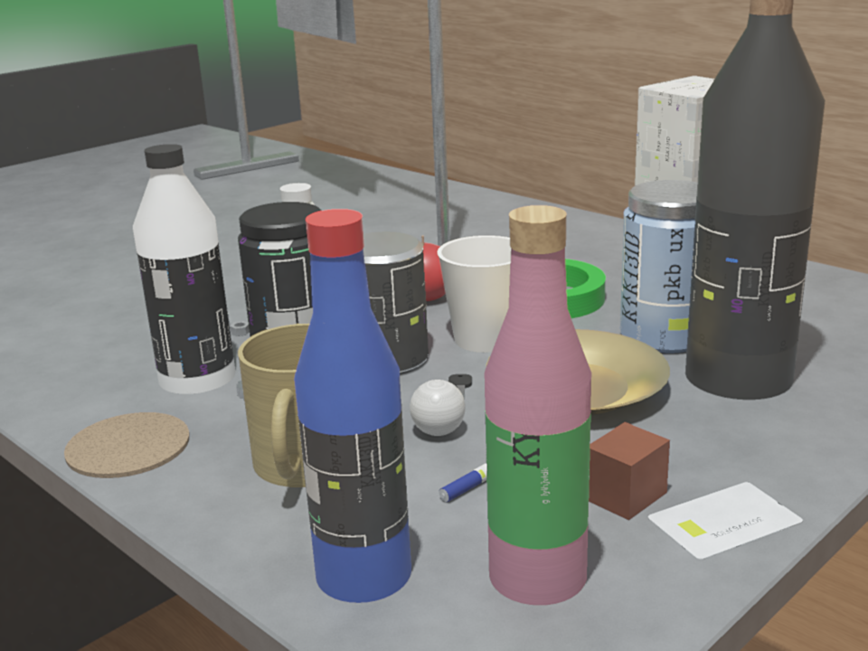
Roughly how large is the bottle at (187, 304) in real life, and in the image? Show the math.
Actual span ~ 20.9 cm
Endpoints: (161, 145), (202, 391)
Apparent span = sqrt((202 - 161)**2 + (391 - 145)**2) = 249 px
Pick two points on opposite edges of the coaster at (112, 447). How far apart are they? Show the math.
Actual span ~ 9.2 cm
Endpoints: (65, 458), (188, 431)
Apparent span = sqrt((188 - 65)**2 + (458 - 431)**2) = 126 px
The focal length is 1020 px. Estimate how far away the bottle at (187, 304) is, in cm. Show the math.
Depth = focal length * actual span / apparent span = 1020 * 20.9 / 249 = 85.6 cm
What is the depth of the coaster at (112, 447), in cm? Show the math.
Depth = focal length * actual span / apparent span = 1020 * 9.2 / 126 = 74.5 cm
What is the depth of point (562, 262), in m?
0.537
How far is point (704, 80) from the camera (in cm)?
96.6
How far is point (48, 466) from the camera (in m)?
0.771
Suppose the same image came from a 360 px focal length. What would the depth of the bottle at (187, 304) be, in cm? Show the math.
Depth = focal length * actual span / apparent span = 360 * 20.9 / 249 = 30.2 cm
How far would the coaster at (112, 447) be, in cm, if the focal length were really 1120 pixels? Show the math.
Depth = focal length * actual span / apparent span = 1120 * 9.2 / 126 = 81.8 cm
